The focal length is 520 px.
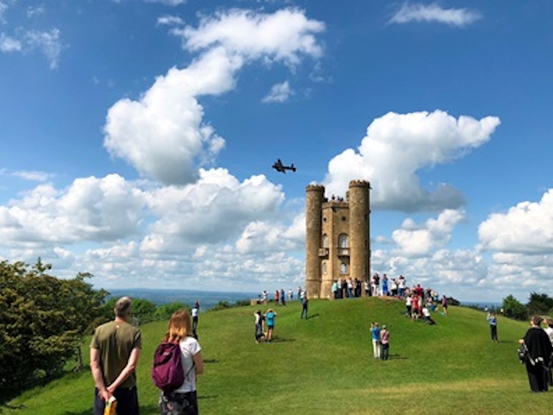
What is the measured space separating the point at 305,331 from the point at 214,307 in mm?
29895

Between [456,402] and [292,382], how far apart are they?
8.06 m

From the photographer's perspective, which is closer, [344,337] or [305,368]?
[305,368]

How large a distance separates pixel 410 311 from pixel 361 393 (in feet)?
59.0

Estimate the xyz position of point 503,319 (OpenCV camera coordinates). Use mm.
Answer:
(18313, 9044, 42285)

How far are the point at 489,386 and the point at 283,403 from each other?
7155 mm

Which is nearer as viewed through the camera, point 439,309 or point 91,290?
point 91,290

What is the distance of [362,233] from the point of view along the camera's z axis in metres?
53.1

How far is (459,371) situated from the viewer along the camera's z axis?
2203cm

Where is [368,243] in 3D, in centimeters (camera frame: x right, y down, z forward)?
(934, 367, 5338)

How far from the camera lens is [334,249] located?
177ft

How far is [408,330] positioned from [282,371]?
11.3 meters

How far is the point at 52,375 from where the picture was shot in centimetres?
3212

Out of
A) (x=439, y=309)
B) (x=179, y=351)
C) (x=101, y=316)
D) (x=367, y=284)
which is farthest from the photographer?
(x=367, y=284)

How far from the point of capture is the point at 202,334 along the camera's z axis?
33.2 metres

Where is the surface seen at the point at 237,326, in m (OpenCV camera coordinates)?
(-2.69, 8.14, 35.84)

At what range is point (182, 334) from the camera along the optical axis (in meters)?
7.34

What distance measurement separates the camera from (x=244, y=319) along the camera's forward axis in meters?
39.6

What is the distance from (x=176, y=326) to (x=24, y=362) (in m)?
15.9

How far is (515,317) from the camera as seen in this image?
183ft

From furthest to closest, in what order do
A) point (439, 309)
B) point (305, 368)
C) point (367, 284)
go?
point (367, 284), point (439, 309), point (305, 368)

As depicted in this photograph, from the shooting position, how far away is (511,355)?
83.6ft
